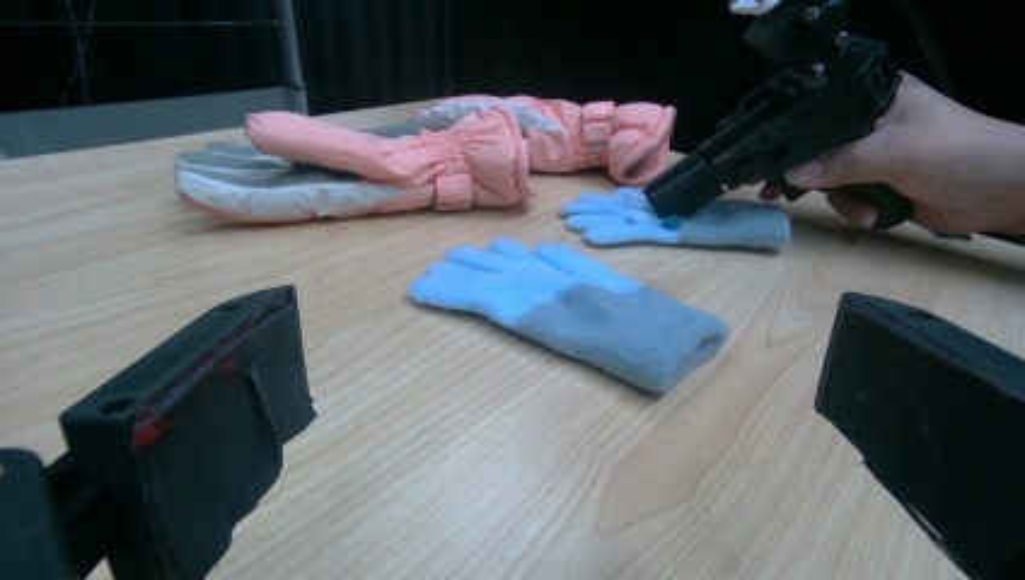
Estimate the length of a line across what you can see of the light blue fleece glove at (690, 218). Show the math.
Physical size ≈ 13.3 cm
Edges: (564, 216), (789, 220)
Size in pixels = √((789 - 564)² + (220 - 216)²) = 225 px
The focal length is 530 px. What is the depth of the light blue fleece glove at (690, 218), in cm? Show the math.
Depth = focal length × physical size / size in pixels = 530 × 13.3 / 225 = 31.3 cm
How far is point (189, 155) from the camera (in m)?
0.308
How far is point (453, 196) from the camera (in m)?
0.318
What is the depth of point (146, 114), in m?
1.396
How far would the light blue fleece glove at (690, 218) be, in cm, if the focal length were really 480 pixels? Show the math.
Depth = focal length × physical size / size in pixels = 480 × 13.3 / 225 = 28.4 cm
